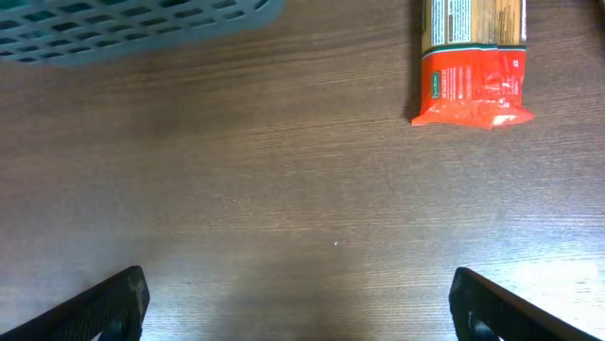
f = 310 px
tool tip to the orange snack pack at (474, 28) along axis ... 223 mm.
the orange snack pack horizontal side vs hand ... Right.
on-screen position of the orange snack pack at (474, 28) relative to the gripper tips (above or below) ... Above.
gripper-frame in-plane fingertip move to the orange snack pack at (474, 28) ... Right: 151 mm, then up: 73 mm.
